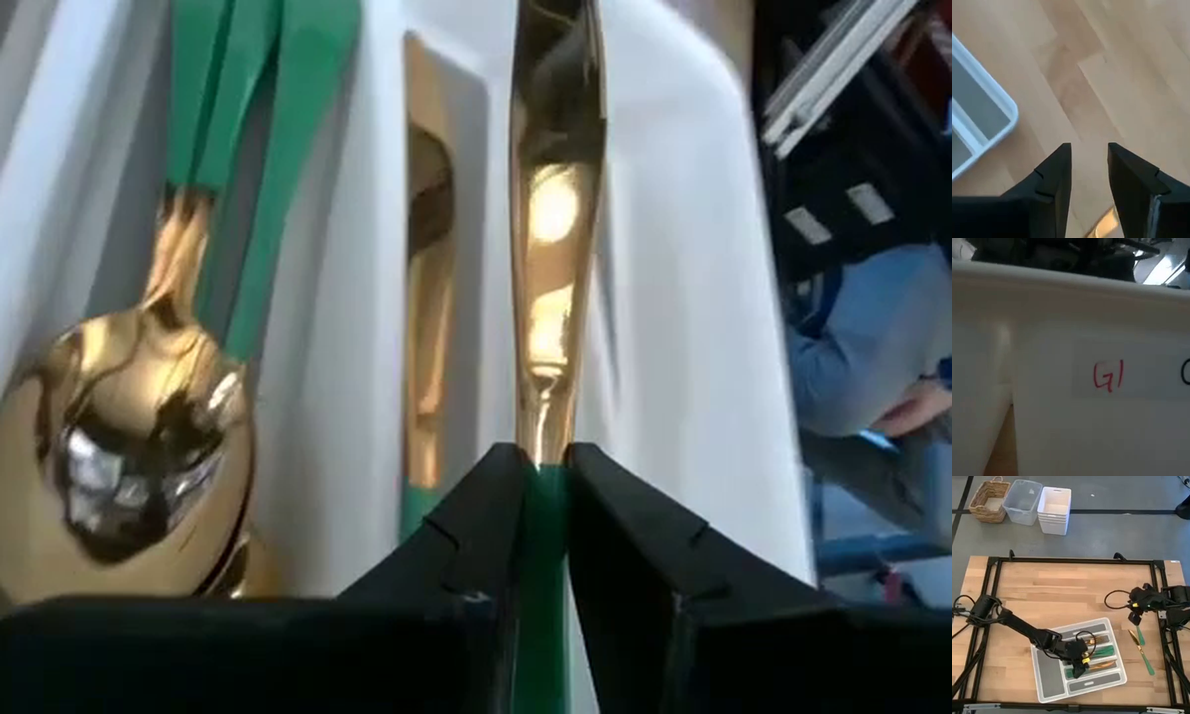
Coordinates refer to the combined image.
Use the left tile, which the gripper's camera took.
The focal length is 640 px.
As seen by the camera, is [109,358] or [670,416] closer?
[109,358]

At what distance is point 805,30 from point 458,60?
0.951 ft

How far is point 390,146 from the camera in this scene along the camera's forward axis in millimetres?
143

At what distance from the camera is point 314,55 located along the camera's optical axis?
0.14 metres

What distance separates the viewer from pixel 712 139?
21.3cm

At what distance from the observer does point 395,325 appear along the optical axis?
12.4 cm

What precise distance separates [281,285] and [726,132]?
0.16m

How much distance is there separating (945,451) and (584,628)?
60.1 centimetres

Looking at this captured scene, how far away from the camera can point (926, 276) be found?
49.4 centimetres

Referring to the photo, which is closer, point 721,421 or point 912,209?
point 721,421

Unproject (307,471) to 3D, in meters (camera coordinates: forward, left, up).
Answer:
(0.116, 0.031, -0.021)

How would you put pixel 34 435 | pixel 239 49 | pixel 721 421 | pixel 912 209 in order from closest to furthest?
pixel 34 435 < pixel 239 49 < pixel 721 421 < pixel 912 209

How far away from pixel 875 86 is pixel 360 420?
0.44 m

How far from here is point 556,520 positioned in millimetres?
94

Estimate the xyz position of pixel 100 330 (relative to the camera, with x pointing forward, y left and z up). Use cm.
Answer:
(8.7, 5.2, 0.4)

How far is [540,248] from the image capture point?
0.351 ft

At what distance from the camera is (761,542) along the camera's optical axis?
174 mm
